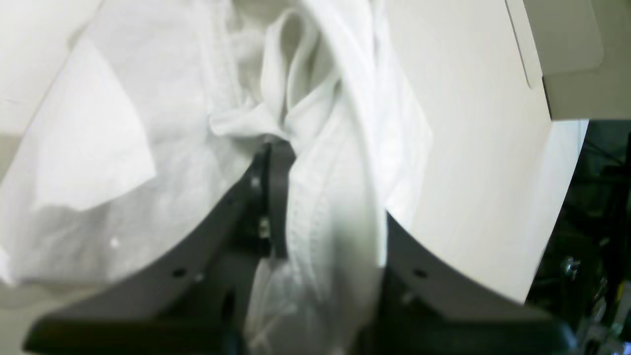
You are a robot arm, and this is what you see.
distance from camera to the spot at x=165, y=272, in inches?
around 2.3 inches
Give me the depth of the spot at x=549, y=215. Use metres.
around 0.561 metres
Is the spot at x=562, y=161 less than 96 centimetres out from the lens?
yes
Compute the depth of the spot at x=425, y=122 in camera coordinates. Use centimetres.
around 28.9 centimetres
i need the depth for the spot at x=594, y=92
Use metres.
around 0.452 metres
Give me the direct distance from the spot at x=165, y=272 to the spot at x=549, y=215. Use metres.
around 0.728 metres
